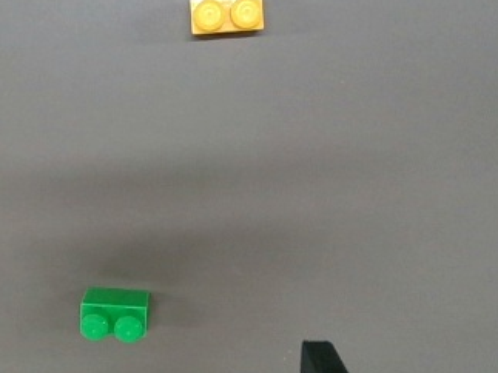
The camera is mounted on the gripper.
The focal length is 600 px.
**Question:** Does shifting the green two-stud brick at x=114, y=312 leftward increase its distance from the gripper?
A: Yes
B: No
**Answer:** A

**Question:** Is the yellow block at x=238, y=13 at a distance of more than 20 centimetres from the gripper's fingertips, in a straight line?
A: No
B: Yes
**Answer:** B

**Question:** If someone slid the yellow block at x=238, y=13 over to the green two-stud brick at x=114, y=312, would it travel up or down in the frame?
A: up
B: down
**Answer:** B

